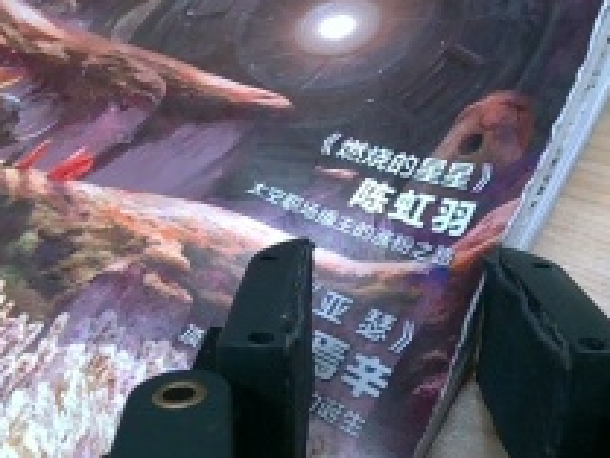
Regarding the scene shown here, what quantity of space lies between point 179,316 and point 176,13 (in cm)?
10.4

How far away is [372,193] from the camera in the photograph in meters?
0.113

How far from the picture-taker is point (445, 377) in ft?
0.290

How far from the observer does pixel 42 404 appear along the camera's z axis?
0.099 meters

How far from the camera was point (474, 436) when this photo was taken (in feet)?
0.305

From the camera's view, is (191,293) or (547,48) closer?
(191,293)

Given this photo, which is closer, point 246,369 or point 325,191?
point 246,369

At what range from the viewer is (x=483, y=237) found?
10.0 cm

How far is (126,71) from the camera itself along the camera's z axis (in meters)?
0.165

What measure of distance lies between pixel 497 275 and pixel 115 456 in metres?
0.055

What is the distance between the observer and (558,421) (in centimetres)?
6.9

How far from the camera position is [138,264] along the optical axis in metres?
0.114

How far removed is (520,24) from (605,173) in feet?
0.121

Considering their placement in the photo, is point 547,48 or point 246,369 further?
point 547,48

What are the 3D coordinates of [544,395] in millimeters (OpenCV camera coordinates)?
(28, 20, 72)

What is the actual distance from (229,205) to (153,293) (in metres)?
0.022

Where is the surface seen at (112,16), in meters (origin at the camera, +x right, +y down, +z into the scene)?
(-0.052, -0.058, 0.181)

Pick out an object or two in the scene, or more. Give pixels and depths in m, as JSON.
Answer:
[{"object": "magazine", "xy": [91, 176], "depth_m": 0.137}]
